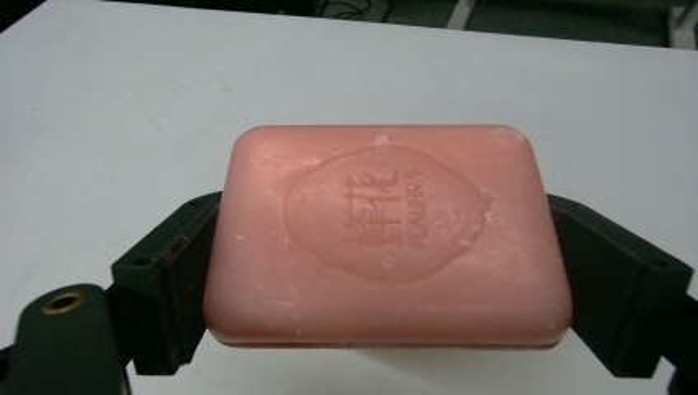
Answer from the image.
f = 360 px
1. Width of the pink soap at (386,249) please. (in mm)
48 millimetres
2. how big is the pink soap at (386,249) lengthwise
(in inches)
2.8 inches
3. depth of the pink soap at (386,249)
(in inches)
2.9 inches
